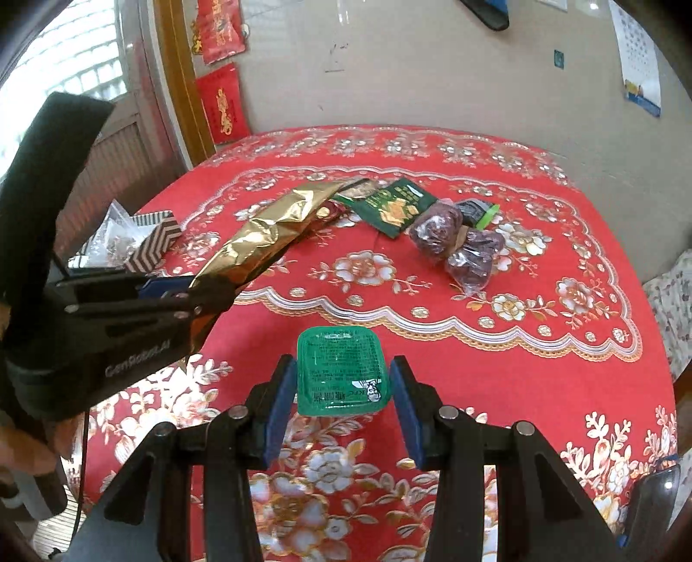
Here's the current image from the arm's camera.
Question: What's the depth to the small green-lidded sauce cup near [342, 372]? Answer in cm. A rough figure will do. Leave out the unit.
Answer: 12

Question: What depth does the camera see the green packet near [394, 205] at? Answer in cm. A rough figure will do. Leave out the unit.
Answer: 26

Question: Tell me how far into the scene the gold packet near [277, 225] sits, measured from the camera. Answer in cm. A rough figure will do. Leave out the unit.
Answer: 17

Question: Camera distance of the spot at [367, 372]? Answer in cm. A rough figure will do. Leave out the unit.
Answer: 12

Question: Which of these is closer to the viewer: the spot at [374, 100] or the spot at [461, 448]?
Answer: spot at [461, 448]

Question: Please compare the spot at [257, 323] and the spot at [174, 224] and say which is nearer to the camera.
Answer: spot at [257, 323]

Question: depth of the spot at [286, 289]
Answer in cm. A rough figure will do. Leave out the unit.
Answer: 22

Question: Depth of the spot at [309, 138] from the viewer? Answer in cm. A rough figure will do. Leave out the unit.
Answer: 52

